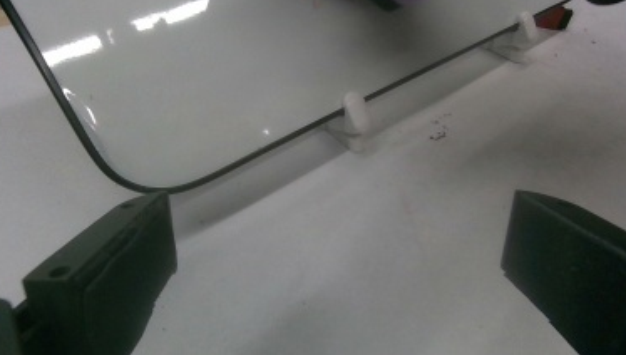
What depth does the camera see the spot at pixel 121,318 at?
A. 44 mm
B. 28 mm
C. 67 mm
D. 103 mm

C

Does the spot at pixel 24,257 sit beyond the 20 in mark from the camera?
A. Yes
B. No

B

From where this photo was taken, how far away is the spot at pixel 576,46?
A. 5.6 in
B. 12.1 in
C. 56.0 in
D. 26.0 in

B

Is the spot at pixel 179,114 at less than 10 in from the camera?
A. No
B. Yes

B

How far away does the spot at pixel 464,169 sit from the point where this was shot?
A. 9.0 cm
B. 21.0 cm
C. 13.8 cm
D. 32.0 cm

B

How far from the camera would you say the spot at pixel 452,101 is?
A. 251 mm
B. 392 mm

A

